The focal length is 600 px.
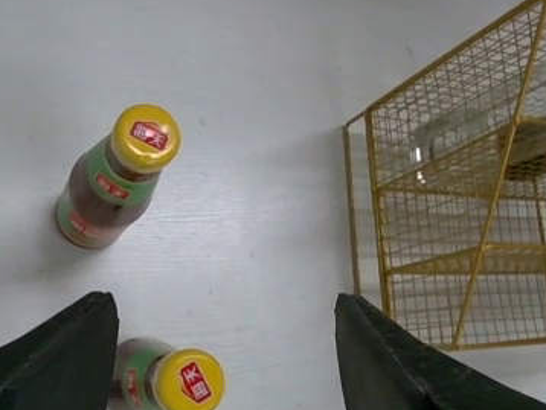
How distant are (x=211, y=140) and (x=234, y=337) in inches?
6.66

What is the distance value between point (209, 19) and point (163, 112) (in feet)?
0.90

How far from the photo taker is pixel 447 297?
0.59m

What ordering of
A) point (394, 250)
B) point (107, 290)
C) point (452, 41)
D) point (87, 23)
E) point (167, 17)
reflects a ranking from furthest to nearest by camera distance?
1. point (452, 41)
2. point (394, 250)
3. point (167, 17)
4. point (87, 23)
5. point (107, 290)

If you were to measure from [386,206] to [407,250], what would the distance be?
48 millimetres

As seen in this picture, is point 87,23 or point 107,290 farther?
point 87,23

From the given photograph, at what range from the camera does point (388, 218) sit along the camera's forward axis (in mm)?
577

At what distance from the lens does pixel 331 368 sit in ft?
1.70

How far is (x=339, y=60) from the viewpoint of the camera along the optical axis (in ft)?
1.98

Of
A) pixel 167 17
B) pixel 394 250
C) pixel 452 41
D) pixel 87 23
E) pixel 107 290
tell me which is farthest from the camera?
pixel 452 41

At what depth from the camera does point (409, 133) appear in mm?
574

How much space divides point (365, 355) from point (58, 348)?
5.6cm

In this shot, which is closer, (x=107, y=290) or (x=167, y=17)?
(x=107, y=290)

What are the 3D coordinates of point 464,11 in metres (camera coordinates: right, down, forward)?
(0.217, -0.219, 0.699)

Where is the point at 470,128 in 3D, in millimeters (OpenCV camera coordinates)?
(160, -61, 496)

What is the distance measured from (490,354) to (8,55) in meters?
0.52

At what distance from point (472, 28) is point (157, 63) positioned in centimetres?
38.1

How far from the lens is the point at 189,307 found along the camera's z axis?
0.48 meters

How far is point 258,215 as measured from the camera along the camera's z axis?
0.52 m

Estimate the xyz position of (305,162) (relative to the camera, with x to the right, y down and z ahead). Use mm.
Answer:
(30, -39, 557)

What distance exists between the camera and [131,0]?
1.700ft

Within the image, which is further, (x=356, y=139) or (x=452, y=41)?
(x=452, y=41)

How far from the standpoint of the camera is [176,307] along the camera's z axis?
1.543ft
